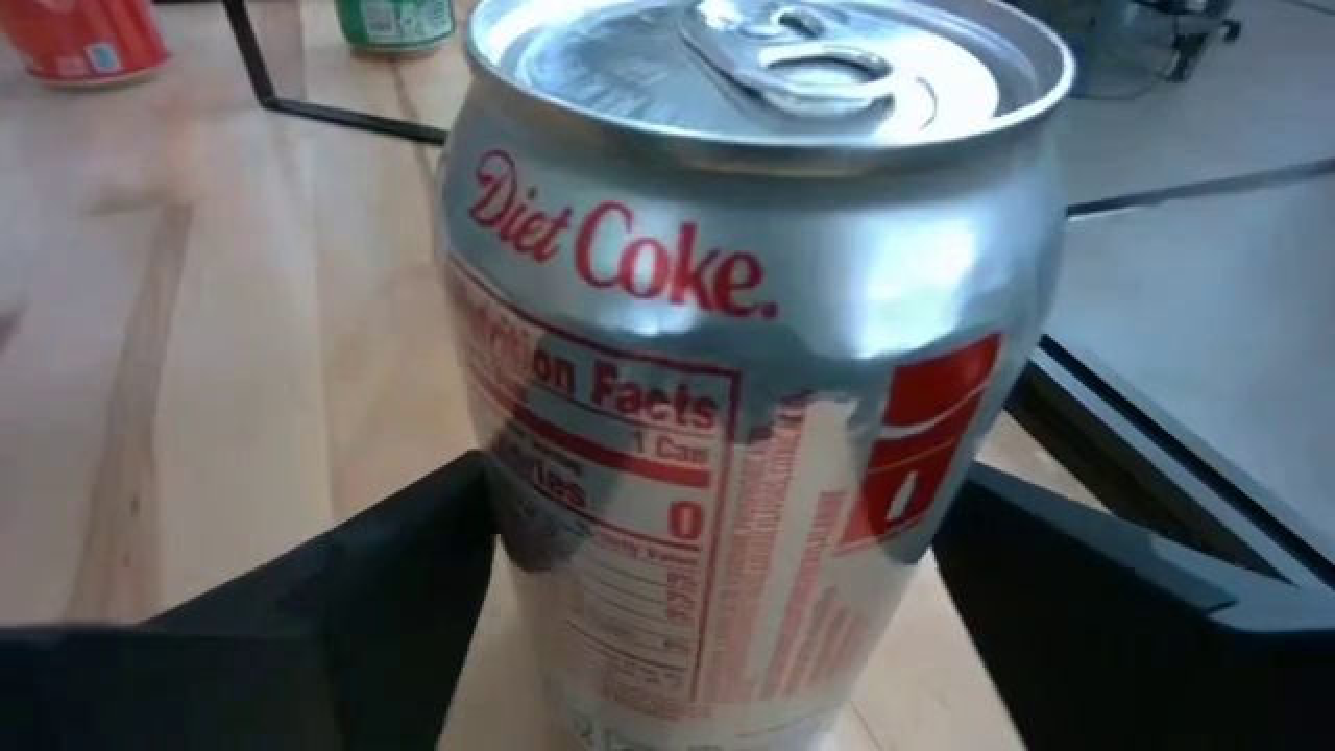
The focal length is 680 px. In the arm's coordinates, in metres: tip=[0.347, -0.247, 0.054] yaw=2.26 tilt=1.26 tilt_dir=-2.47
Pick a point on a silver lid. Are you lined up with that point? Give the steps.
Silver lid: pixel (735, 71)
Where the gripper would land if lowered vertically: (728, 483)
Error right in the image ~ -0.008 m
Error up in the image ~ -0.011 m (as if seen from straight overhead; perspective puts the point's pixel above the landing spot)
Image right, in the arm's axes = (cos(yaw), sin(yaw)) = (cos(2.26), sin(2.26)) = (-0.636, 0.772)
Image up, in the arm's axes = (-sin(yaw), cos(yaw)) = (-0.772, -0.636)
Move = error right * image right + error up * image up = -0.008 * (-0.636, 0.772) + (-0.011) * (-0.772, -0.636) = (0.014, 0.001) m
Goal = tip + move = (0.347, -0.247) + (0.014, 0.001) = (0.361, -0.246) m
Length of the move = sqrt(0.014**2 + 0.001**2) = 0.014 m
Lined up (within 0.02 m)? 0.014 < 0.02, so yes
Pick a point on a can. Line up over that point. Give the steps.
Can: pixel (747, 232)
Where the gripper would land if lowered vertically: (728, 483)
Error right in the image ~ -0.007 m (as if seen from straight overhead; perspective puts the point's pixel right of the landing spot)
Error up in the image ~ -0.028 m (as if seen from straight overhead; perspective puts the point's pixel above the landing spot)
Image right, in the arm's axes = (cos(yaw), sin(yaw)) = (cos(2.26), sin(2.26)) = (-0.636, 0.772)
Image up, in the arm's axes = (-sin(yaw), cos(yaw)) = (-0.772, -0.636)
Move = error right * image right + error up * image up = -0.007 * (-0.636, 0.772) + (-0.028) * (-0.772, -0.636) = (0.026, 0.012) m
Goal = tip + move = (0.347, -0.247) + (0.026, 0.012) = (0.373, -0.235) m
Length of the move = sqrt(0.026**2 + 0.012**2) = 0.029 m
Already lined up (within 0.02 m)? 0.029 >= 0.02, so no
